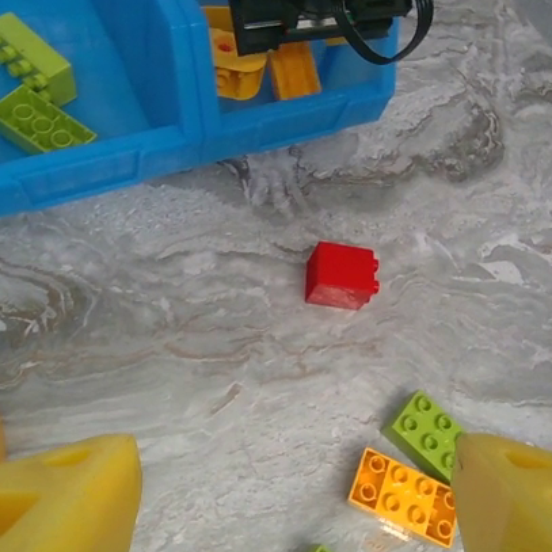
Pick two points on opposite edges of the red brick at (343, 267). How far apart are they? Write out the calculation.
Real size ≈ 4.1 cm
Opposite edges: (337, 306), (347, 246)
Size in pixels = √((347 − 337)² + (306 − 246)²) = 61 px
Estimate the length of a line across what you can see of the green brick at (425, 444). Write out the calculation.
Real size ≈ 3.5 cm
Opposite edges: (411, 460), (450, 417)
Size in pixels = √((450 − 411)² + (460 − 417)²) = 58 px
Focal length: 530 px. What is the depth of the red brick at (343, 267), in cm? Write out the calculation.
Depth = focal length × real size ÷ size in pixels = 530 × 4.1 ÷ 61 = 35.6 cm
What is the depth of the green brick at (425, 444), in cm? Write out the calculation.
Depth = focal length × real size ÷ size in pixels = 530 × 3.5 ÷ 58 = 32.0 cm
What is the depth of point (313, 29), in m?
0.307
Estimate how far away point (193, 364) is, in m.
0.325
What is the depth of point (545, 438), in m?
0.357
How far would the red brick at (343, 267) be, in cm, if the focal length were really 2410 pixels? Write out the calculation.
Depth = focal length × real size ÷ size in pixels = 2410 × 4.1 ÷ 61 = 162.0 cm
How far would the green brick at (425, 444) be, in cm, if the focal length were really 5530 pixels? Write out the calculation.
Depth = focal length × real size ÷ size in pixels = 5530 × 3.5 ÷ 58 = 333.7 cm
